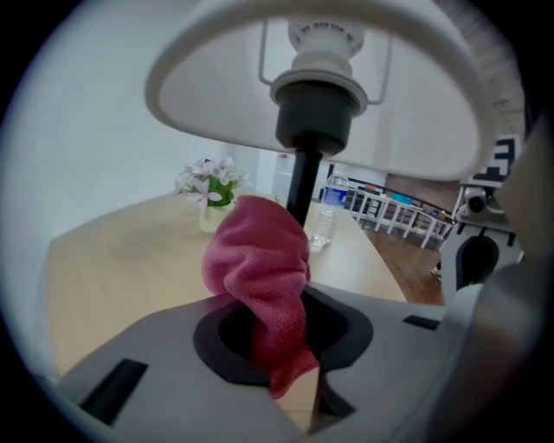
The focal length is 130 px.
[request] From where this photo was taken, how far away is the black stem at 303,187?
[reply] 3.2 in
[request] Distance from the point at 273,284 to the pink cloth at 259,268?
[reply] 0.5 in
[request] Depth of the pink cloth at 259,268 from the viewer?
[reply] 2.6 in
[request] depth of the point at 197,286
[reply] 7.0 in
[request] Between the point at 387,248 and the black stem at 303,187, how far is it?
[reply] 106.7 in
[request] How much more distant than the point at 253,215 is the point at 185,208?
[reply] 14.8 in
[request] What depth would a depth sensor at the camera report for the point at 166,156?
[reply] 21.0 in
